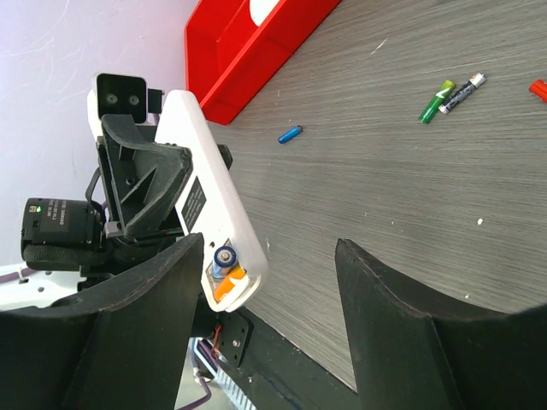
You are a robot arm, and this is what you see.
the spot at pixel column 119, row 272 distance to camera - 34cm.
the spot at pixel column 346, row 146 range from camera - 40cm.
camera range to the spot at pixel column 319, row 254 - 40cm.
range to the spot at pixel column 464, row 213 - 28cm.
the spot at pixel column 204, row 21 depth value - 72cm.
